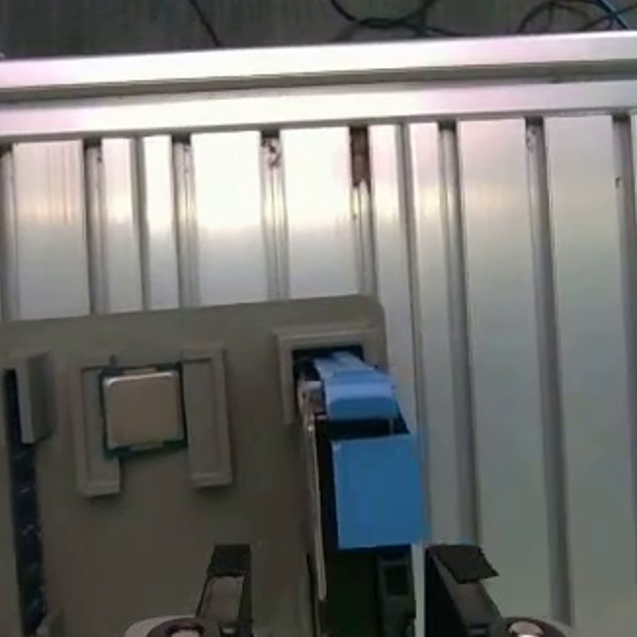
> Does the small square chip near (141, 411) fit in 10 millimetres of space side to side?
No
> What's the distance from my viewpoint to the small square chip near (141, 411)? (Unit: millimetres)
326 millimetres
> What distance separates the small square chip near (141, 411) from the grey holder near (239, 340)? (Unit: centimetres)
5.1 centimetres
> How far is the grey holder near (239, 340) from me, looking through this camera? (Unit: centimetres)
33.6 centimetres
